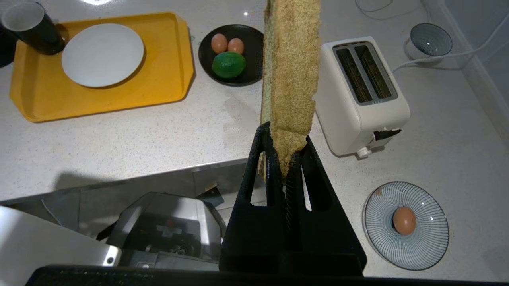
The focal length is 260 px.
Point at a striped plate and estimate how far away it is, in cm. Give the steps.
Pixel: (429, 246)
Endpoints: (378, 254), (434, 198)
Size in pixels = sqrt((434 - 378)**2 + (254 - 198)**2) = 79 px
Physical size ~ 18.0 cm
Depth = focal length * physical size / size in pixels = 260 * 18.0 / 79 = 59.2 cm
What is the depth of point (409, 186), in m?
0.580
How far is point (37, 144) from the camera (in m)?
0.588
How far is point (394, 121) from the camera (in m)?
0.487
